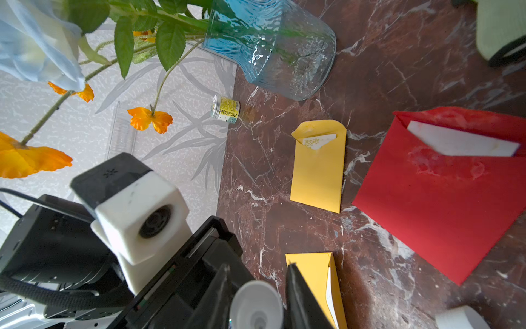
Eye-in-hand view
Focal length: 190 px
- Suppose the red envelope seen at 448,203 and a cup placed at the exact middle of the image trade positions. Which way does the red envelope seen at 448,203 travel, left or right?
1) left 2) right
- 1)
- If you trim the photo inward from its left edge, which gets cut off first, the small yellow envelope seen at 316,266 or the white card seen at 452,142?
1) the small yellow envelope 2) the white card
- 1)
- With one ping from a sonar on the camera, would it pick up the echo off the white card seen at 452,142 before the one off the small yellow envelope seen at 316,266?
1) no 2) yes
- 2)
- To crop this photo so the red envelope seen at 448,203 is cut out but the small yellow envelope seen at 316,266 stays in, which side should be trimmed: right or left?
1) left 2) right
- 2)
